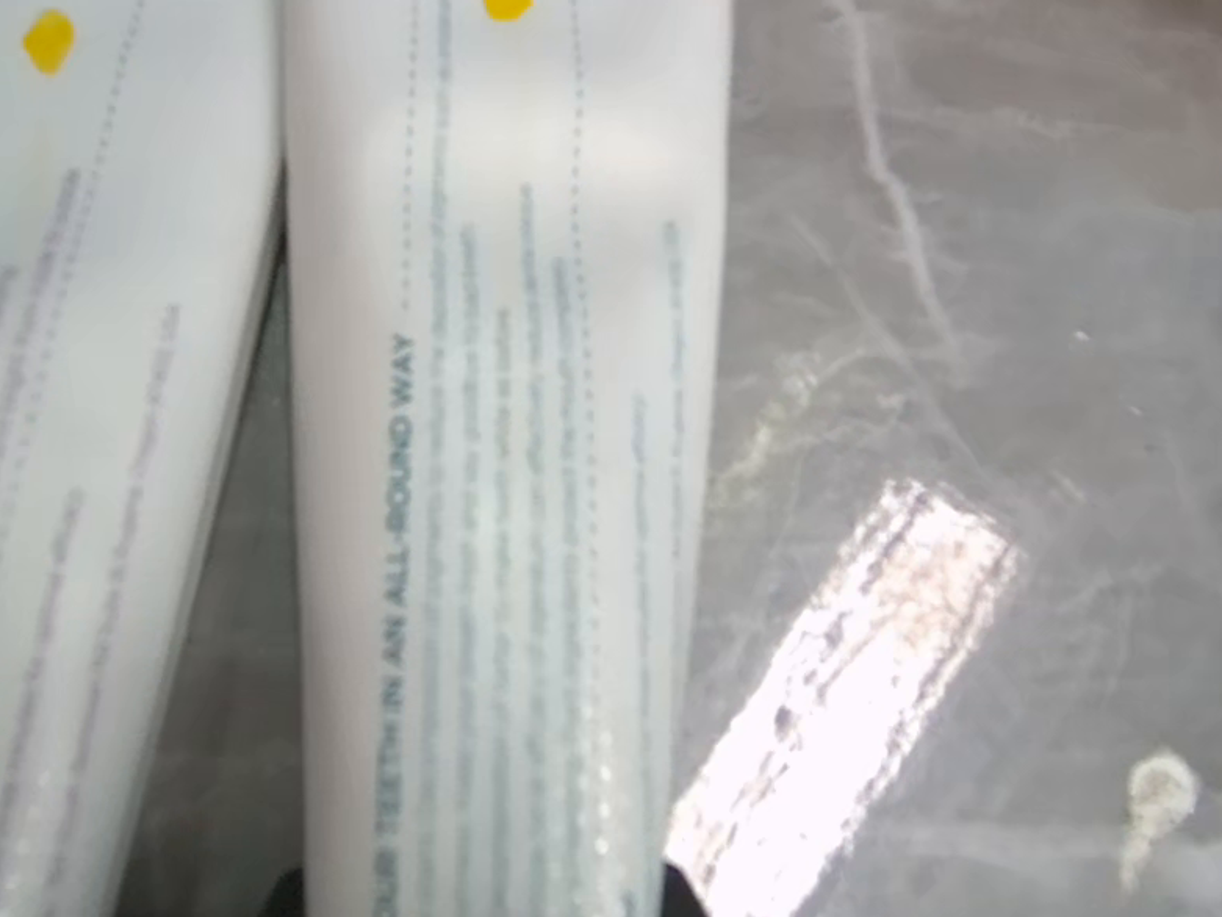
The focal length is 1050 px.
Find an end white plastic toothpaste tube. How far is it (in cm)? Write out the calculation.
Location: (506, 384)
Edge pixels: (296, 458), (706, 458)
Apparent size = 706 − 296 = 410 px
Actual size ≈ 4.0 cm
Distance from the camera = focal length × actual size / apparent size = 1050 × 4.0 / 410 = 10.2 cm
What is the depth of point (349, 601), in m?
0.095
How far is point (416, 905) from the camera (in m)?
0.088
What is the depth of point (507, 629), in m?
0.094
